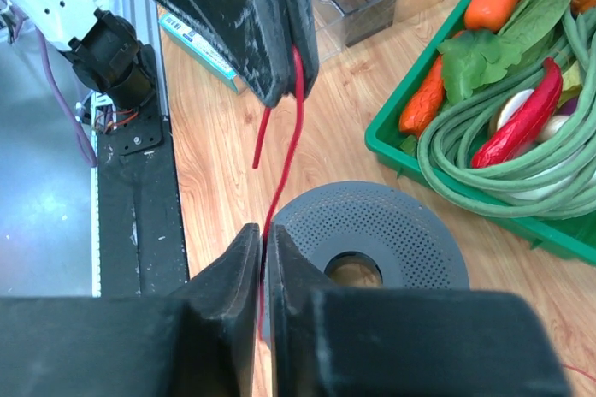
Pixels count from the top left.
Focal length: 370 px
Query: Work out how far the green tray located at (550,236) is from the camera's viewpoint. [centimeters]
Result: It's roughly 32.0cm from the lens.
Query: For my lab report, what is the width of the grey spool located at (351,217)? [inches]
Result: Maybe 3.1in.
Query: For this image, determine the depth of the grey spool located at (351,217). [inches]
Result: Roughly 14.3in from the viewpoint.
